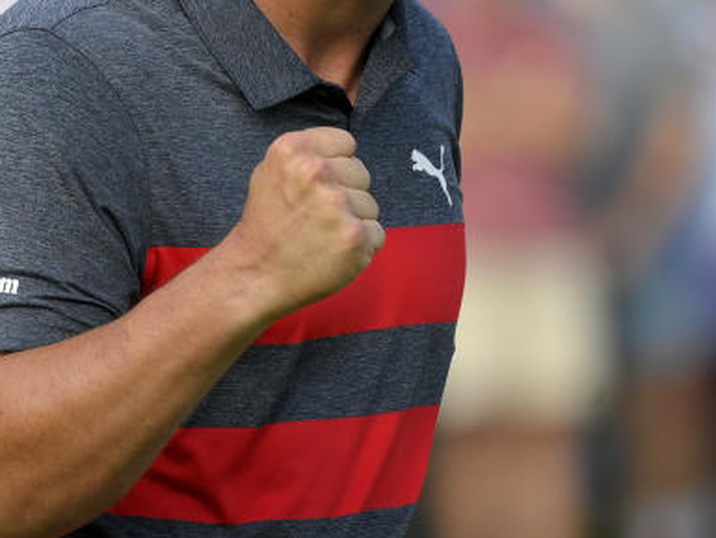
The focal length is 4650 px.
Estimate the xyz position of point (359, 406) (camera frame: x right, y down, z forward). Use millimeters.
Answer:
(2, 180, 6113)

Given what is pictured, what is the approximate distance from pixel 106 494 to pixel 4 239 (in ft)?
1.16

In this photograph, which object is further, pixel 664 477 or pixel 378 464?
pixel 664 477

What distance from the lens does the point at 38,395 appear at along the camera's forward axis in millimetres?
5188

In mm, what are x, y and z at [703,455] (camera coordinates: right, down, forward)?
(1337, 718, 18001)

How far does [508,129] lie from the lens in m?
16.3

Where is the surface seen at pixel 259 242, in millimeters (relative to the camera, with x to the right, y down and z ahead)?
(-111, -29, 5225)

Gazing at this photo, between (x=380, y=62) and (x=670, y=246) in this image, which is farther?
(x=670, y=246)

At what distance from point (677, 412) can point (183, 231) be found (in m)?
12.2

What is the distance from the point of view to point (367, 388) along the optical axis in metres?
6.13

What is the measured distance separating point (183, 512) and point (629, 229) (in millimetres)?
11550

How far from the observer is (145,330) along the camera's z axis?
5.17m

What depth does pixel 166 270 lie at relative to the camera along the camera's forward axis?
18.8 feet

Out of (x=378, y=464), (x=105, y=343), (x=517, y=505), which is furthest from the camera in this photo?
(x=517, y=505)

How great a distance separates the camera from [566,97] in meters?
16.4

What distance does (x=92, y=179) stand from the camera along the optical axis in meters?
5.55

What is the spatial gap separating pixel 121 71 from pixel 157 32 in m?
0.18

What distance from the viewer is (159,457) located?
5.72m

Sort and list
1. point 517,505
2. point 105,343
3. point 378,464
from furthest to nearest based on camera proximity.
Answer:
point 517,505
point 378,464
point 105,343

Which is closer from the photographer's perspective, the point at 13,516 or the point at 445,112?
the point at 13,516

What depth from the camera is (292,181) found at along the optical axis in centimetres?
528

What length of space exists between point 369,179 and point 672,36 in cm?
1186

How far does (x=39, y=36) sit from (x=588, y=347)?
36.4 ft
